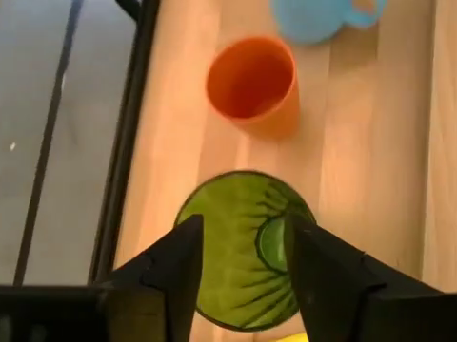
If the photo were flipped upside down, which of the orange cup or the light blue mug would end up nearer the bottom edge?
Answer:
The light blue mug.
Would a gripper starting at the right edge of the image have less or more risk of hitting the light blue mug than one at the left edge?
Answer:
More.
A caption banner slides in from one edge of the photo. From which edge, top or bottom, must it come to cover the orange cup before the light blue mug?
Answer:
Bottom.
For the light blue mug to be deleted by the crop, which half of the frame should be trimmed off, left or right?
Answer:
Right.
